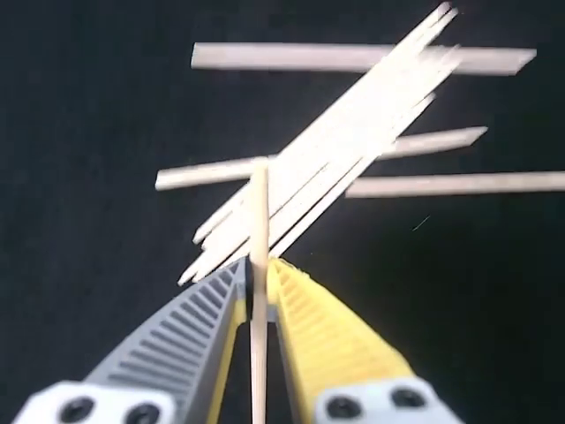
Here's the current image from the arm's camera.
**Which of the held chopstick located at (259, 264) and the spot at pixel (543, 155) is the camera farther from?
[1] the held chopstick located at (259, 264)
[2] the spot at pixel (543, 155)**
[2] the spot at pixel (543, 155)

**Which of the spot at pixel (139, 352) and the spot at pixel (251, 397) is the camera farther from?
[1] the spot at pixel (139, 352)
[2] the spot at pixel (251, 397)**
[2] the spot at pixel (251, 397)

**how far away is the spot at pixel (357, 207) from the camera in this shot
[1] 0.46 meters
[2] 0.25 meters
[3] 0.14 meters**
[2] 0.25 meters

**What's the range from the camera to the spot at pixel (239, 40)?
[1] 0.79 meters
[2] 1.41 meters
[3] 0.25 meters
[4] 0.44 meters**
[3] 0.25 meters

